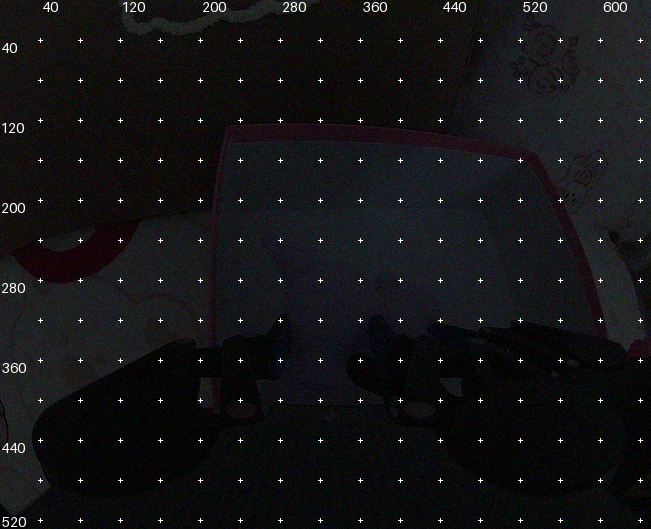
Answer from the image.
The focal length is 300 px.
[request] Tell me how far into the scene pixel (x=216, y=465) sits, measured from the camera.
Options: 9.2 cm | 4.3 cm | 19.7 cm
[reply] 4.3 cm
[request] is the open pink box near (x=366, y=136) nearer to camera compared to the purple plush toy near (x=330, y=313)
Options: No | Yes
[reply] No
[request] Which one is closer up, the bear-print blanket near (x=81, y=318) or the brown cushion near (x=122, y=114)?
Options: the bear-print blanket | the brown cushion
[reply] the brown cushion
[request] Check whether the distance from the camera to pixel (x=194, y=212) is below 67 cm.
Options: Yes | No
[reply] Yes
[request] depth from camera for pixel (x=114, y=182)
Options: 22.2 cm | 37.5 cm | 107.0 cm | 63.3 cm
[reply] 22.2 cm
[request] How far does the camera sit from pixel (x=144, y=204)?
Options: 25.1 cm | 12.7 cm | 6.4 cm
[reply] 25.1 cm
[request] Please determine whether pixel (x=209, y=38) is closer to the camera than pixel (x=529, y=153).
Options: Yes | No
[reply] Yes
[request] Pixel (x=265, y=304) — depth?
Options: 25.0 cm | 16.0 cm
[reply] 25.0 cm
